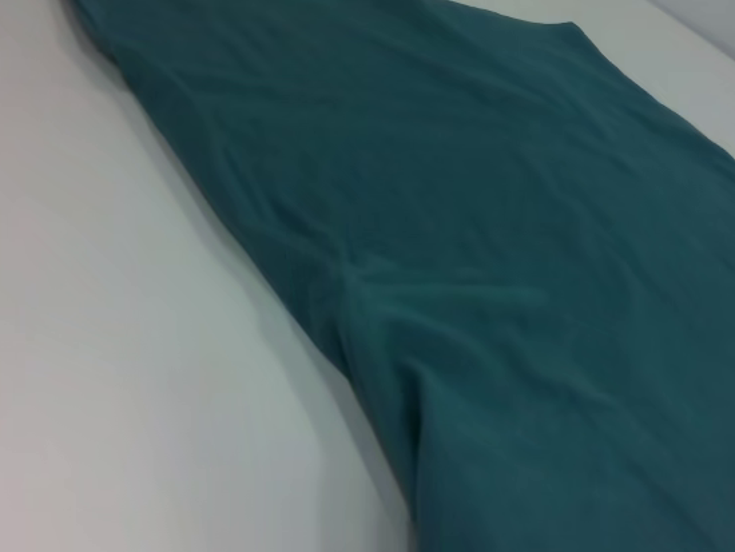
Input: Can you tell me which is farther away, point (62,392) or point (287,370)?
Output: point (287,370)
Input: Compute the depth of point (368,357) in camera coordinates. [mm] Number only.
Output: 282
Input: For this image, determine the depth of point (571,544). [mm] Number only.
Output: 261
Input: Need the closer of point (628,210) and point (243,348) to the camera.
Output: point (243,348)
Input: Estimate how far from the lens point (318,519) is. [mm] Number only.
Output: 241
